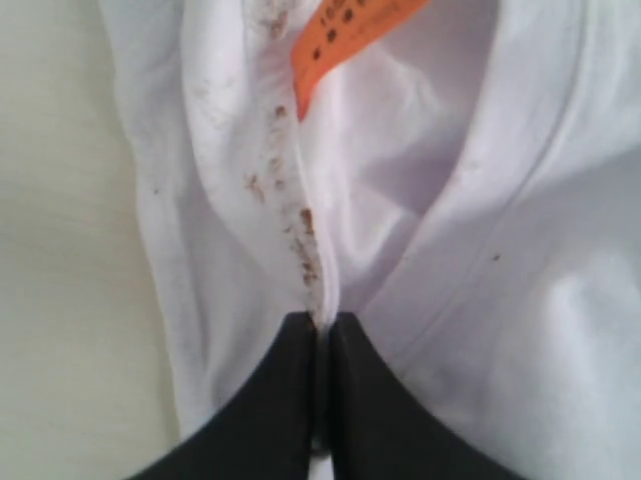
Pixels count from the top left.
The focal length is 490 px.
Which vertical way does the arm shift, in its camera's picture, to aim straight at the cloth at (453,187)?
That's a move up.

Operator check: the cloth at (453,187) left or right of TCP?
For the cloth at (453,187), it's right.

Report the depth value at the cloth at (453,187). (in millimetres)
Approximately 138 millimeters.

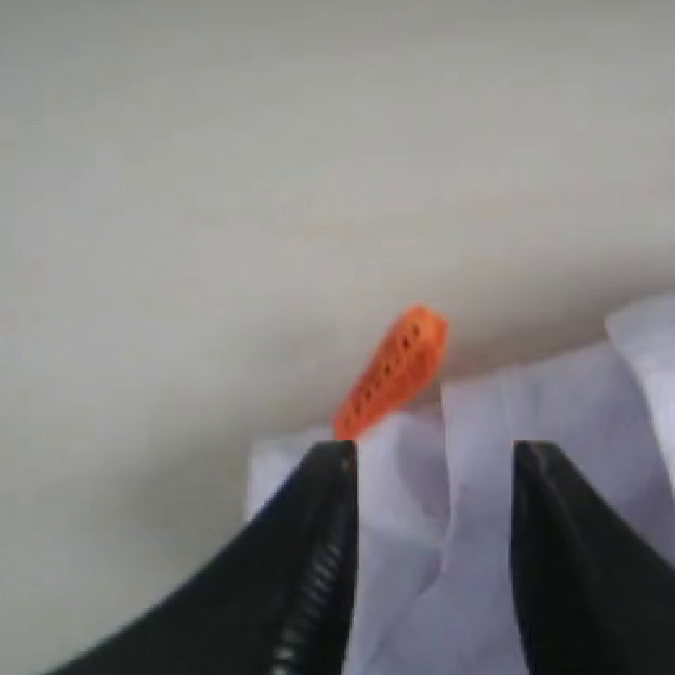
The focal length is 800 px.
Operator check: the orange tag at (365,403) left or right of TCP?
For the orange tag at (365,403), it's left.

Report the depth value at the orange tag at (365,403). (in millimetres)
Approximately 268 millimeters.

